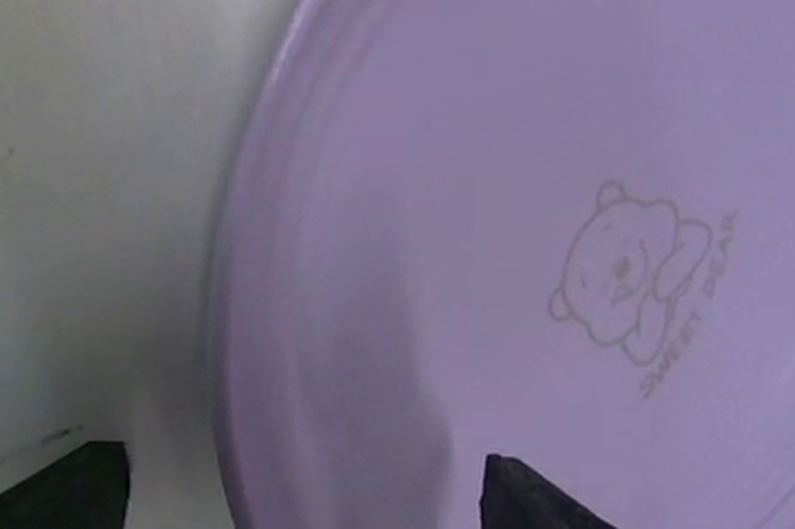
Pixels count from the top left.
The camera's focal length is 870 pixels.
Is the arm lined up on the lilac plate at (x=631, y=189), give or take 1 inch? Yes or no? -> no
Forward distance along the tool axis, fingertips to the lilac plate? Answer in inches. -> 2
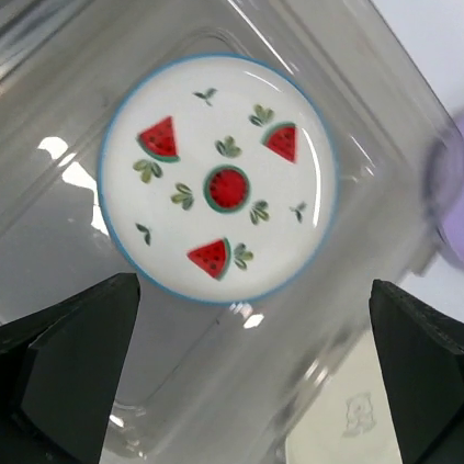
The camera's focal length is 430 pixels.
Forward distance along the tool axis, fingertips to the fruit-pattern plate at (x=218, y=167)? Answer in inches. -> 8
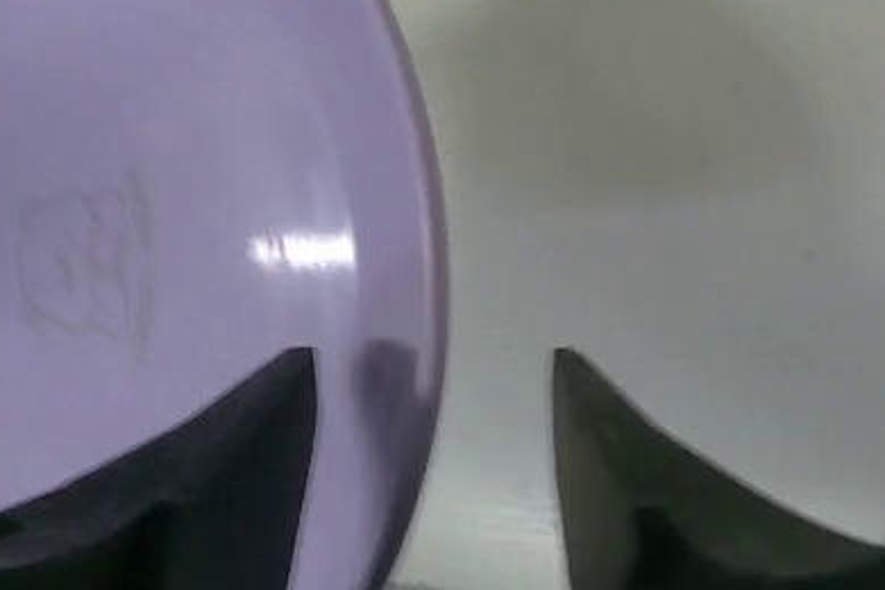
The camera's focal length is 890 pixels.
Forward distance along the tool axis, fingertips to the lilac plate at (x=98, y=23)? Answer in inches. -> 3
